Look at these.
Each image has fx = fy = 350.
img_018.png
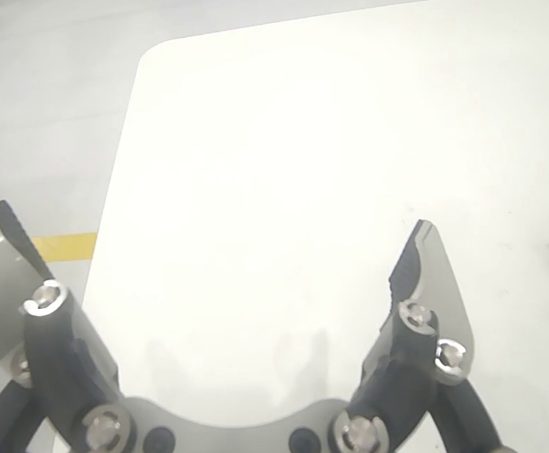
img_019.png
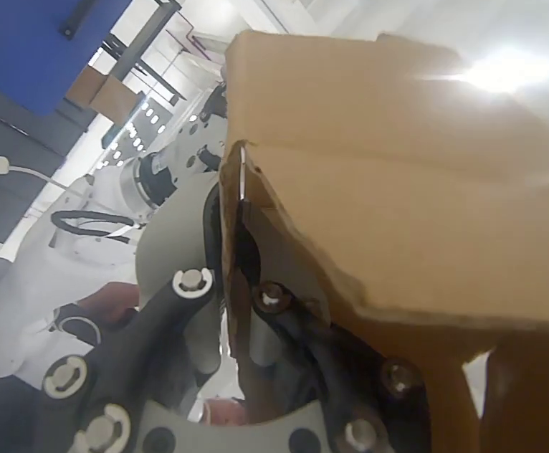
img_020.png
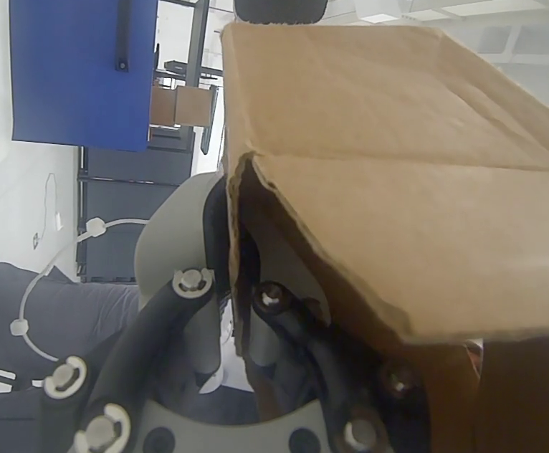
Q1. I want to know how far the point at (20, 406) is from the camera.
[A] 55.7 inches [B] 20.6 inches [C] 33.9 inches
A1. [B]

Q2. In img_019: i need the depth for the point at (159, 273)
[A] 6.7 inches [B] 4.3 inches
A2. [B]

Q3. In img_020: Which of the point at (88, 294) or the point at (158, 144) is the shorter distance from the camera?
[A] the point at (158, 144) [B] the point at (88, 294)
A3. [B]

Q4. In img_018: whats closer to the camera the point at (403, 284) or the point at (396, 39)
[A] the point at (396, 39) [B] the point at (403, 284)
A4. [B]

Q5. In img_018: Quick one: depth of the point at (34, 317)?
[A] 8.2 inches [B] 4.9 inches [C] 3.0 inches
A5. [C]

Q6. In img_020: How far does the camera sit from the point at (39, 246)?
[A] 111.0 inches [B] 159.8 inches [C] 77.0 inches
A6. [A]

